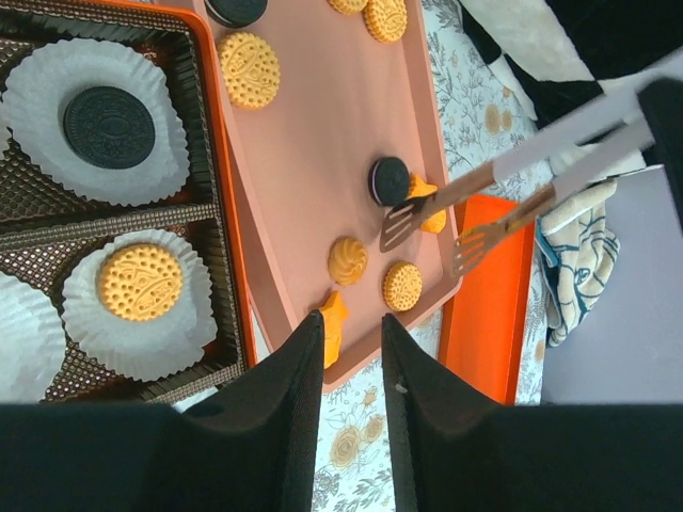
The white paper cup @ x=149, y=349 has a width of 83 mm.
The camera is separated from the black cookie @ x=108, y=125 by 253 mm.
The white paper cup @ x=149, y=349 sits 287 mm from the camera.
